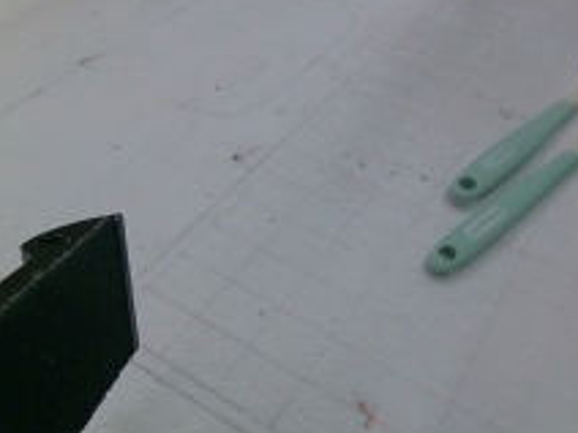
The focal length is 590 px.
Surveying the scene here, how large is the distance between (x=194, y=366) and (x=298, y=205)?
86mm

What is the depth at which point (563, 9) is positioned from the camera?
0.393 m

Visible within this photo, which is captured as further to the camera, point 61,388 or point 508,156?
point 508,156

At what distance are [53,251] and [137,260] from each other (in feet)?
0.532

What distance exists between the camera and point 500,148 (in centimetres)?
28.2

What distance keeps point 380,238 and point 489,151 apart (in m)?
0.078

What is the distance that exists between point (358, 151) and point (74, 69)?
6.45 inches

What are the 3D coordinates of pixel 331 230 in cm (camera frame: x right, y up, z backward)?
(1.9, -0.6, -25.3)

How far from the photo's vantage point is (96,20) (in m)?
0.372

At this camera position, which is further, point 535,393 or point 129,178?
point 129,178

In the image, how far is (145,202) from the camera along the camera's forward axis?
10.42 inches

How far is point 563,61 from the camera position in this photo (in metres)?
0.347

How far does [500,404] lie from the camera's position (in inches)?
7.77

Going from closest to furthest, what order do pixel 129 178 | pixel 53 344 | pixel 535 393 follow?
1. pixel 53 344
2. pixel 535 393
3. pixel 129 178

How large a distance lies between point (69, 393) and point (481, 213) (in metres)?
0.205

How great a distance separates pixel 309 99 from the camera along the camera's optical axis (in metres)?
0.317

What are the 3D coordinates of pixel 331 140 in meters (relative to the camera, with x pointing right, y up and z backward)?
(0.022, 0.038, -0.295)

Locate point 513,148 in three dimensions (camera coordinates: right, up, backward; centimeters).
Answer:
(11.2, 3.4, -28.3)

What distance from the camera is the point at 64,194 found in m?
0.268

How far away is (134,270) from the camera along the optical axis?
239 mm

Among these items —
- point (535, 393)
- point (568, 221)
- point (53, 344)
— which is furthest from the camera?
point (568, 221)

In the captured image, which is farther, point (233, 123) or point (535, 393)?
point (233, 123)

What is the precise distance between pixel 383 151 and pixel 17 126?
17.7 cm
